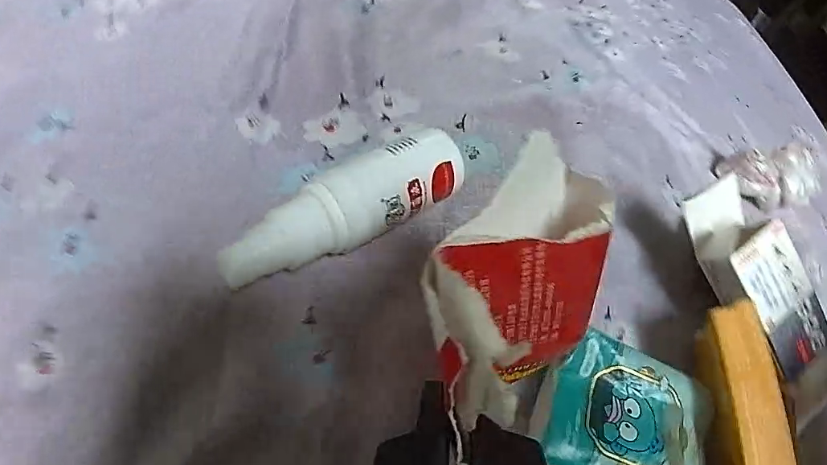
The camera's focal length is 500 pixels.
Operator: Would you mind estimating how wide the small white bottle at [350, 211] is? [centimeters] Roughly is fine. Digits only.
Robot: 3
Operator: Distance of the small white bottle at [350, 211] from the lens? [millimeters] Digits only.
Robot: 168
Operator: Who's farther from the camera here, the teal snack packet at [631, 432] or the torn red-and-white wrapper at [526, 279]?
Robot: teal snack packet
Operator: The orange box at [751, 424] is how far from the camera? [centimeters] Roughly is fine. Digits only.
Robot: 15
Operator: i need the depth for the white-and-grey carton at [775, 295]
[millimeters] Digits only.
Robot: 184
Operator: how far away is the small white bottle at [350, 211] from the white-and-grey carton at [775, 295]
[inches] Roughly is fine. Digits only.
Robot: 7
